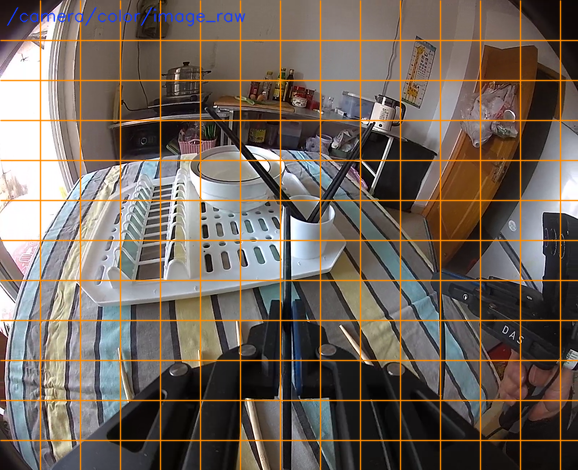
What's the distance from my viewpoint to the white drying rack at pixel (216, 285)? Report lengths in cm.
24.4cm
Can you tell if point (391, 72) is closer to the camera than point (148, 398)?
no
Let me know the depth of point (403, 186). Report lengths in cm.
176.0cm
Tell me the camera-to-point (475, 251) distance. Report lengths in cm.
118.0cm
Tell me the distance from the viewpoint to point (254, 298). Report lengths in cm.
25.4cm
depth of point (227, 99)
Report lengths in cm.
105.8cm
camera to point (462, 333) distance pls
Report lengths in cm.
25.2cm
